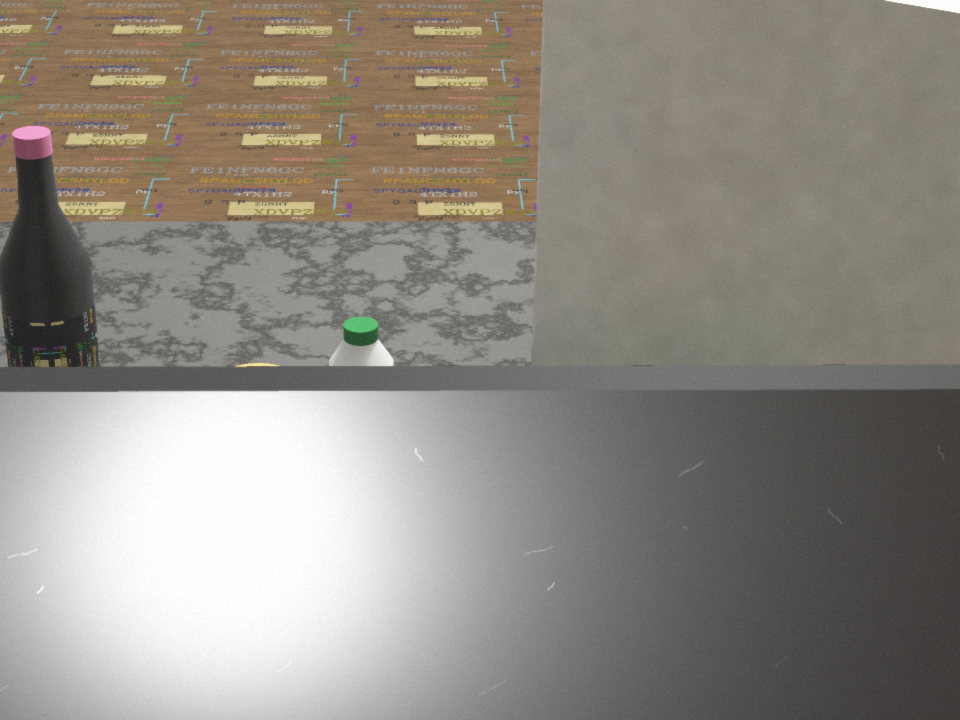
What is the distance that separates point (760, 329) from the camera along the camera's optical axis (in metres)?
1.515

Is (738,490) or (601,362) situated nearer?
(738,490)

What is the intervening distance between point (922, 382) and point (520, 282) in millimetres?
1275

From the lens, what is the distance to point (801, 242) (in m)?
1.466

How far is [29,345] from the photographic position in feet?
5.170

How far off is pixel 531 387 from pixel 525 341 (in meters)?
1.156

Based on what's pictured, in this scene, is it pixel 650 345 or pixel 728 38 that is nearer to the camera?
pixel 728 38

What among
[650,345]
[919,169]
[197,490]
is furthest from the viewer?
[650,345]

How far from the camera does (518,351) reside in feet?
6.100

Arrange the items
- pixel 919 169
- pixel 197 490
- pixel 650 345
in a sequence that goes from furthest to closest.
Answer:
1. pixel 650 345
2. pixel 919 169
3. pixel 197 490

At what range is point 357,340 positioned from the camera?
1632 mm

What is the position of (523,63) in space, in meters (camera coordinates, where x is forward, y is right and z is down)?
(4.812, 0.109, -0.745)

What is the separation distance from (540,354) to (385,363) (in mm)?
133

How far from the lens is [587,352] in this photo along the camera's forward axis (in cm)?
160.9

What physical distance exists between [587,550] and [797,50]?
74.0 centimetres

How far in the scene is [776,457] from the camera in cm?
73.8

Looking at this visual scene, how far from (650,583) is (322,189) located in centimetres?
336.3

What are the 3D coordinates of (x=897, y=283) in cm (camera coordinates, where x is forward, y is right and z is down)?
(143.9, 31.4, -5.7)

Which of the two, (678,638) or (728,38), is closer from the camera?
(678,638)

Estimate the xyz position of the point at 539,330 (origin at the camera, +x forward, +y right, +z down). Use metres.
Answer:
(1.625, 0.050, -0.025)

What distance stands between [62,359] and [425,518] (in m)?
0.901

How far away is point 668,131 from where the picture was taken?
1.485 m

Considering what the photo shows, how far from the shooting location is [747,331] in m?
1.522
